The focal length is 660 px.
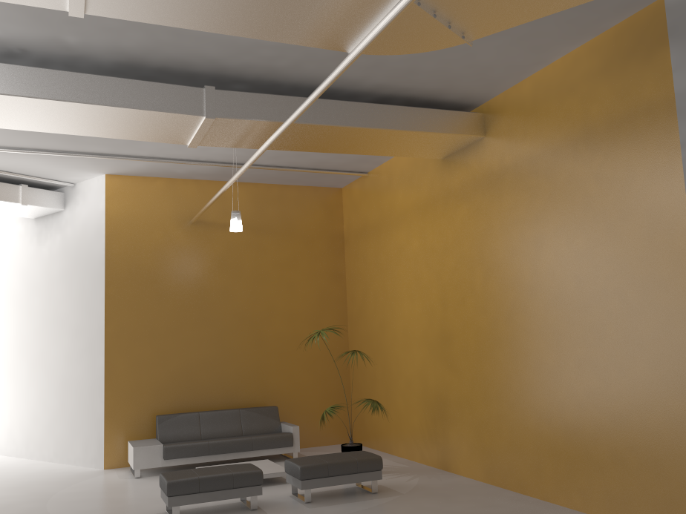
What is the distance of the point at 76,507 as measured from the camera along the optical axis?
7.42 meters

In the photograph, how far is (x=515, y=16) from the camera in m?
4.98

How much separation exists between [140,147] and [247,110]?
117 inches

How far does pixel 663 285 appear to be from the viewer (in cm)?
551

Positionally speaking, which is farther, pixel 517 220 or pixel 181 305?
pixel 181 305

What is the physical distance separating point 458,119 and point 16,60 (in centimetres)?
471

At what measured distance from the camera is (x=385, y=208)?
1029 cm

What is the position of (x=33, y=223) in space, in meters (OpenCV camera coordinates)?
(-5.45, -0.59, 11.57)

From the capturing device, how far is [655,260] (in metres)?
5.59

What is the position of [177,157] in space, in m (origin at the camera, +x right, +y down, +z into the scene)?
(-2.41, -1.45, 9.61)

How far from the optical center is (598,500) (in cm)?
614

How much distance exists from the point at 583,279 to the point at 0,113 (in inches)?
229

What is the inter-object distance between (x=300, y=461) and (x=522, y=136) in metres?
4.37

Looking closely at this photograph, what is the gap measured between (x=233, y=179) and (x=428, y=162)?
2741mm

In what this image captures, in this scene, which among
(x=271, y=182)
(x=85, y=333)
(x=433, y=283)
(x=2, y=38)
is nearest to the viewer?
(x=2, y=38)

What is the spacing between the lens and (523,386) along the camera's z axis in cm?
718

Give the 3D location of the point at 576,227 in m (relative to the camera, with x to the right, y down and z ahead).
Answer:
(2.29, -0.29, 6.46)

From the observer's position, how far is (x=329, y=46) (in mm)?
5345

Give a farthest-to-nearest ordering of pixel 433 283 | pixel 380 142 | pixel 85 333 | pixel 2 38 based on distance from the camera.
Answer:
pixel 85 333
pixel 433 283
pixel 380 142
pixel 2 38

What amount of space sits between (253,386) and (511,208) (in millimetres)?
5477

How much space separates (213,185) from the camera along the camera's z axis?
11.0 metres

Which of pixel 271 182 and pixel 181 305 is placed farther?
pixel 271 182

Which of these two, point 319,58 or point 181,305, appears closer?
point 319,58
